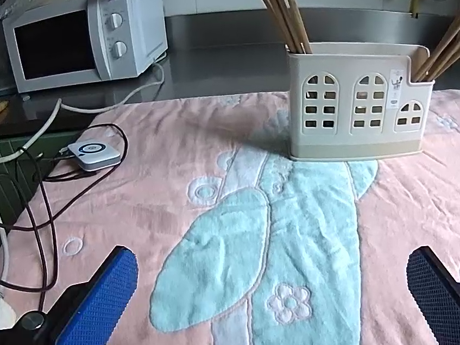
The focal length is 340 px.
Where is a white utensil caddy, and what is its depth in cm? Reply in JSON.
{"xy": [358, 103], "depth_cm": 40.2}
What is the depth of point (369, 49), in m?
0.42
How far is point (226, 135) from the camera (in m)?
0.51
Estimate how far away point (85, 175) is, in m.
0.42
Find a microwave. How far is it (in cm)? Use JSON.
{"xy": [111, 32], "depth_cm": 73.3}
